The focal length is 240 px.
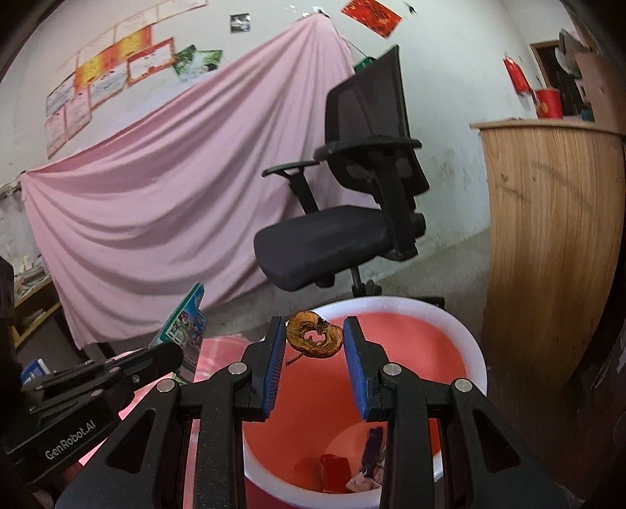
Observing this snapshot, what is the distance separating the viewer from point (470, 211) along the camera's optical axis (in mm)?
1348

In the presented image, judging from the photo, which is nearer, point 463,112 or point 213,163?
point 213,163

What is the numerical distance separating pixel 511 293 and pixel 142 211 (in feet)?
4.50

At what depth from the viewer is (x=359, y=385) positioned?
76 mm

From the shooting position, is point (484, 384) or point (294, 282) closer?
point (484, 384)

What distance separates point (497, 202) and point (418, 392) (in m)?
0.62

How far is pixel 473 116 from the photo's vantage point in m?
1.17

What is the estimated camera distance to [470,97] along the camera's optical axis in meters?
1.12

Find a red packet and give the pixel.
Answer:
(335, 472)

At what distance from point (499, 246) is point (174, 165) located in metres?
1.21

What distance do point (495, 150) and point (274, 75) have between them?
938 mm

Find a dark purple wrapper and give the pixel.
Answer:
(372, 446)

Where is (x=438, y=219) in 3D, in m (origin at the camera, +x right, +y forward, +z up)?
(0.774, 1.292, 0.254)

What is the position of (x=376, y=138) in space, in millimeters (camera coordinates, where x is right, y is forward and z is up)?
(116, 373, 216)

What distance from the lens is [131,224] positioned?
0.83m

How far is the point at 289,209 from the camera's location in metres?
0.98

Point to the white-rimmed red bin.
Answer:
(475, 352)

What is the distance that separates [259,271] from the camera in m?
1.05

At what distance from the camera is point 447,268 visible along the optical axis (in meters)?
1.20

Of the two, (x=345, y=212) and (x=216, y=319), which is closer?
(x=345, y=212)
